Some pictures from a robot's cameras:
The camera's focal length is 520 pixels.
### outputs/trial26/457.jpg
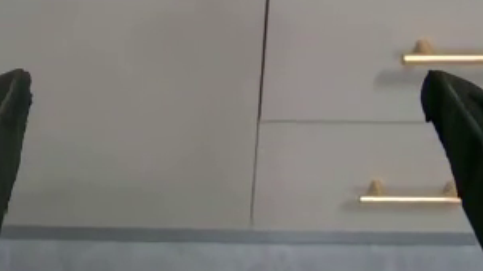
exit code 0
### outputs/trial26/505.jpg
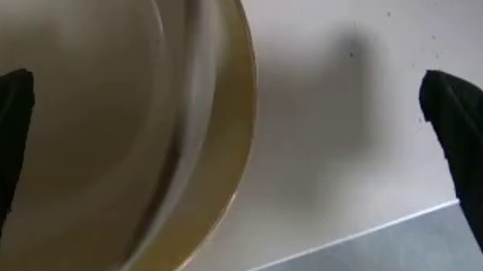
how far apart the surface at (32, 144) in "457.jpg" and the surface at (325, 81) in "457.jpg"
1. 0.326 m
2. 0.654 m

1. 0.326 m

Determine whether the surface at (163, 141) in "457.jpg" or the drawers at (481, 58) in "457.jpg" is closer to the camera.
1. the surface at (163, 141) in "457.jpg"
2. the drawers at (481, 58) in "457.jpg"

2. the drawers at (481, 58) in "457.jpg"

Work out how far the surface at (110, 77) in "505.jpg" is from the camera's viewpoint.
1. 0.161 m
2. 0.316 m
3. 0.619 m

1. 0.161 m

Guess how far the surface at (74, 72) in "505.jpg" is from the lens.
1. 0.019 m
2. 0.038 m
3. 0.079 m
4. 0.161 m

4. 0.161 m

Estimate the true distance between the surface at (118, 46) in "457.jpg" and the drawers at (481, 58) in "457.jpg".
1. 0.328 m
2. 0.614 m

1. 0.328 m

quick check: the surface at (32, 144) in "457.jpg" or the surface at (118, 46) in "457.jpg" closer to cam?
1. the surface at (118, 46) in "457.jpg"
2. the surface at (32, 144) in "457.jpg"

1. the surface at (118, 46) in "457.jpg"

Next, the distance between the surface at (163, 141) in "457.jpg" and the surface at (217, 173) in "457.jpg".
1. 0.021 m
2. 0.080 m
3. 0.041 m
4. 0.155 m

2. 0.080 m

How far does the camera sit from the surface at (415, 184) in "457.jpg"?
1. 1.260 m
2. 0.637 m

2. 0.637 m

